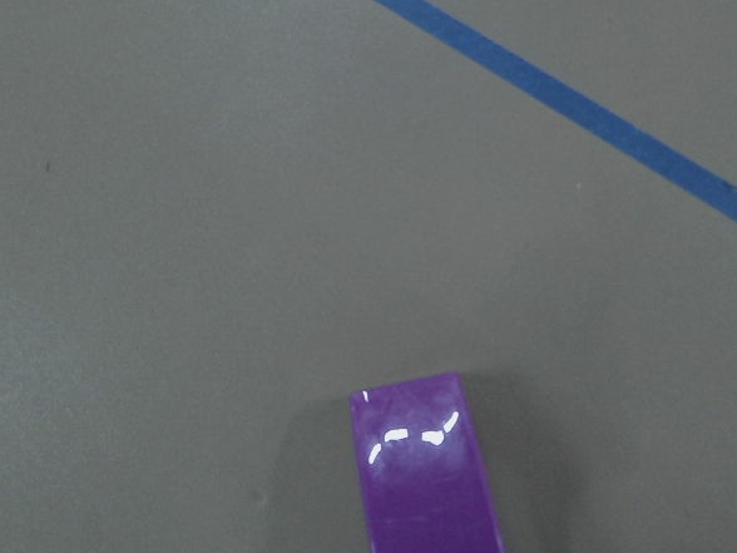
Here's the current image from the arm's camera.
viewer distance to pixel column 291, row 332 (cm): 18.4
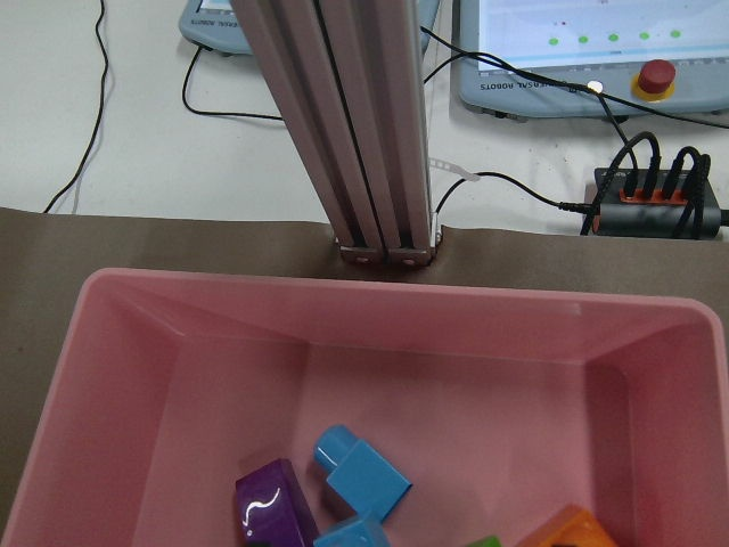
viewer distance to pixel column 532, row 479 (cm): 31.2
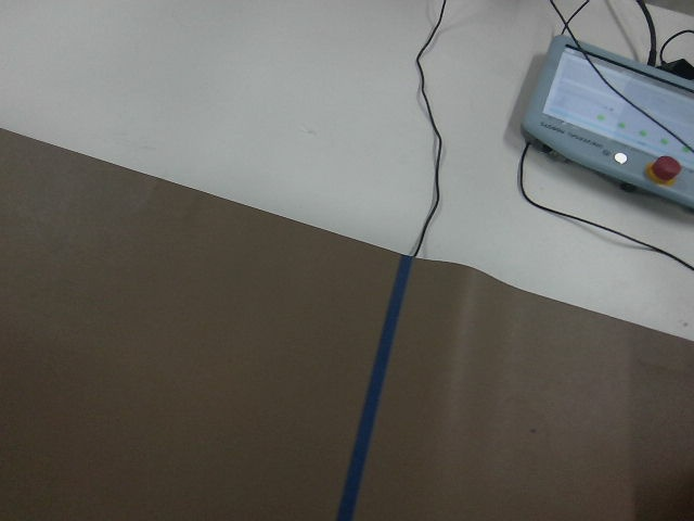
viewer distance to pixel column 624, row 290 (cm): 51.9
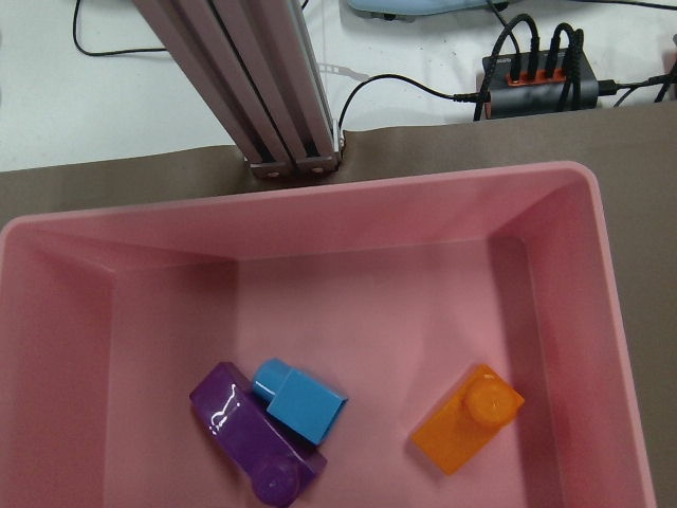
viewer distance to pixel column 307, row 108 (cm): 28.3
